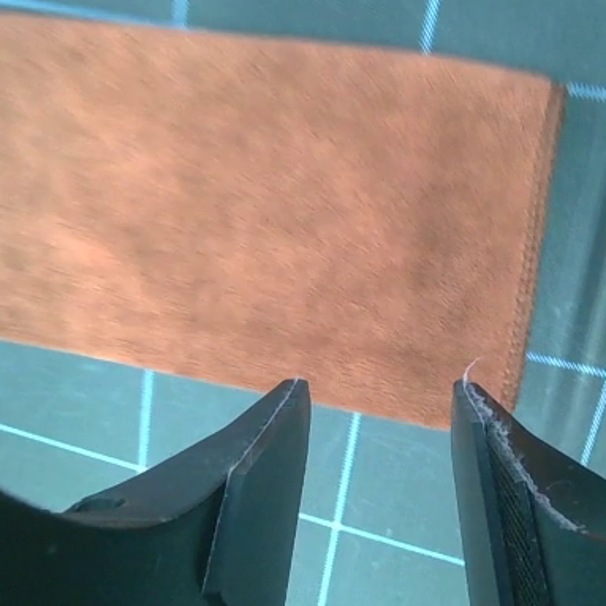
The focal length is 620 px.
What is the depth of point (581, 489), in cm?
8.5
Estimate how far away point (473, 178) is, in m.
0.245
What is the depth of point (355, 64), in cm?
24.5
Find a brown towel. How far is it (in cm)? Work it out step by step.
Pixel: (236, 209)
Opposite edges: (178, 373), (229, 35)
Size in pixels = sqrt((229 - 178)^2 + (373 - 35)^2) = 342 px
Physical size ≈ 14.9 cm
Distance from the camera = focal length * physical size / size in pixels = 620 * 14.9 / 342 = 27.0 cm
